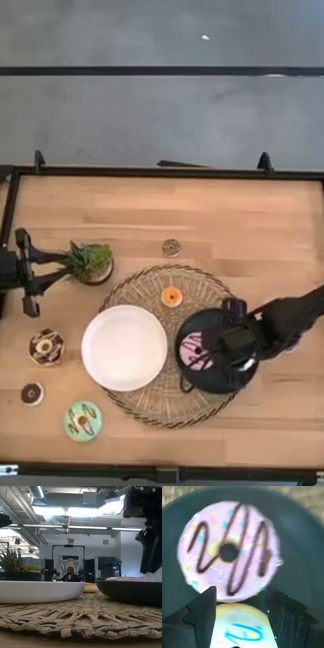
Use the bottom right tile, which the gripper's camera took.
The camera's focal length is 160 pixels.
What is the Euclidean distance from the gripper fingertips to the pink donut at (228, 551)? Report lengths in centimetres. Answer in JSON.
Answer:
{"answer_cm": 3.9}
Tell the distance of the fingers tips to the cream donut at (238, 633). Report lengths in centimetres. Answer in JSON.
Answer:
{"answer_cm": 3.1}
